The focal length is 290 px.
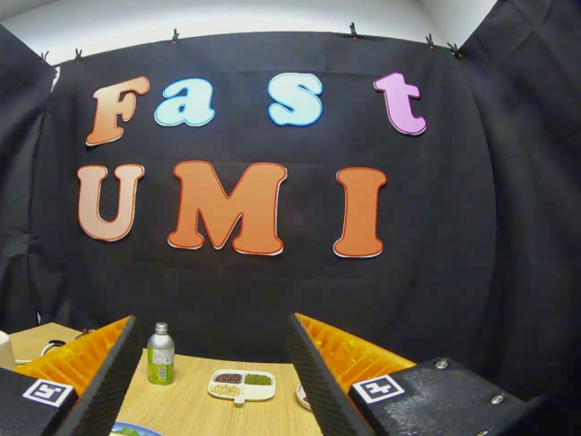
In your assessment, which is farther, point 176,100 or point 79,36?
point 79,36

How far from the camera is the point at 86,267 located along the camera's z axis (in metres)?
0.912

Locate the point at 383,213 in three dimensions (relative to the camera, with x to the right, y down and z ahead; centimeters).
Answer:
(29.9, -1.4, 91.3)

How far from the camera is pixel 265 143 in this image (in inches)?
37.05

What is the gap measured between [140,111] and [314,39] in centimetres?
79.9

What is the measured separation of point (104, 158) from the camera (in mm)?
964

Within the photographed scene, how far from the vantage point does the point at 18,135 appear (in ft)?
2.798

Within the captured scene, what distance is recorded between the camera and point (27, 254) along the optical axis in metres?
0.849

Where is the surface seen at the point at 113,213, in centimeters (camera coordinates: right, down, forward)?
(-63.7, -0.9, 93.2)

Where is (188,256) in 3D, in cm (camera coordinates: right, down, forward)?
(-32.3, 14.6, 90.6)

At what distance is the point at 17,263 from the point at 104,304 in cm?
43.8

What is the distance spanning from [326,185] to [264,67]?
57.1cm

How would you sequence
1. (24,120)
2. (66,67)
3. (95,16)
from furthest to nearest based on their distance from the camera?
(95,16), (66,67), (24,120)

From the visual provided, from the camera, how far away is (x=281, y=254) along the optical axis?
2.963 ft

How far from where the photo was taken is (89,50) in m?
1.105

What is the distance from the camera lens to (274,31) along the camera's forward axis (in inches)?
39.77

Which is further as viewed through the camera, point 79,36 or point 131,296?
point 79,36

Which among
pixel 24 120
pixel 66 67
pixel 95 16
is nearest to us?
pixel 24 120

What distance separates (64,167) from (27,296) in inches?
26.65

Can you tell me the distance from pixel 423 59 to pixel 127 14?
5.421 ft

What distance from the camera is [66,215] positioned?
3.108 feet

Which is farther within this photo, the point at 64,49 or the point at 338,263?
the point at 64,49

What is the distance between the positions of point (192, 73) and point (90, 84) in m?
0.549
